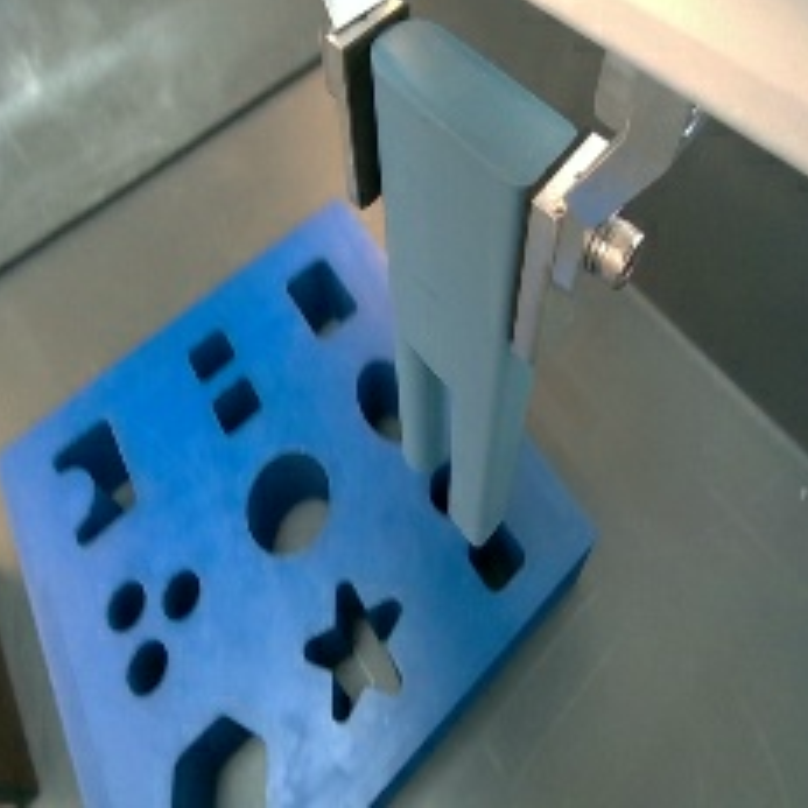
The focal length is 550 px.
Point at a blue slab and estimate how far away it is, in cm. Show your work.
Location: (148, 508)
Endpoints: (116, 369), (415, 761)
Size in the image = √((415 - 116)² + (761 - 369)²) = 493 px
Real size ≈ 23.0 cm
Depth = focal length × real size / size in the image = 550 × 23.0 / 493 = 25.7 cm
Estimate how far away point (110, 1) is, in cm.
44.2
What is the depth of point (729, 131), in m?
0.289
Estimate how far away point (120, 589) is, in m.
0.262
